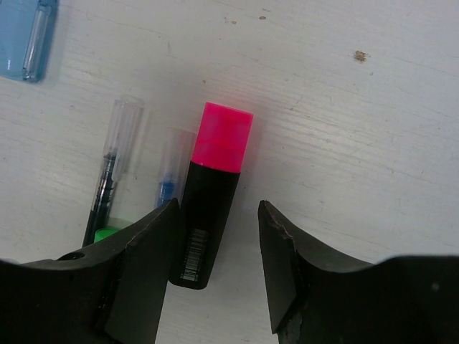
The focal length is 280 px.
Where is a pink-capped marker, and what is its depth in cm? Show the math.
Position in the image: (219, 152)
Edge pixels: (185, 286), (230, 108)
Size in the image = sqrt((230 - 185)**2 + (286 - 108)**2) = 184 px
True size ~ 10.2 cm
Distance from the camera = focal length * true size / size in the image = 280 * 10.2 / 184 = 15.5 cm
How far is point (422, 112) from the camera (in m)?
0.15
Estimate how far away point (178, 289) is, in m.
0.17
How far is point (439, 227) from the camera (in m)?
0.16
